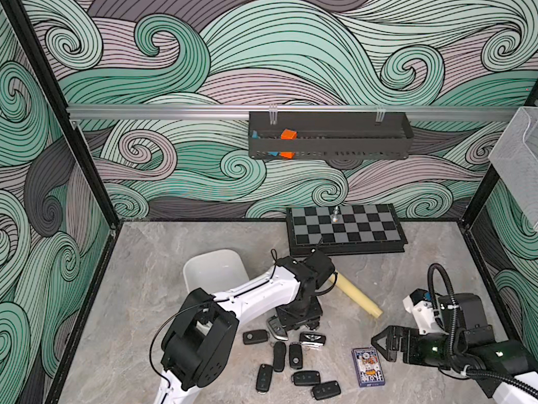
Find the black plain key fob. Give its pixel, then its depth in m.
(280, 347), 0.936 m
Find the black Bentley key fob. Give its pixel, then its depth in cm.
(307, 338), 95.2 cm
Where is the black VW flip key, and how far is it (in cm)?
(296, 354), 92.5 cm
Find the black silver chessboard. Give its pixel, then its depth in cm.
(323, 230), 116.3 cm
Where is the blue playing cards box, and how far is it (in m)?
(366, 360), 0.903 m
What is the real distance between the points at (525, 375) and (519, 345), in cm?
4.9
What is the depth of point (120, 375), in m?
0.902
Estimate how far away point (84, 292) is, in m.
1.101
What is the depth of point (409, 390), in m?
0.879
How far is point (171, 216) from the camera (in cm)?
127.1
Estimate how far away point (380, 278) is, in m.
1.089
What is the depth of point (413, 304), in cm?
73.9
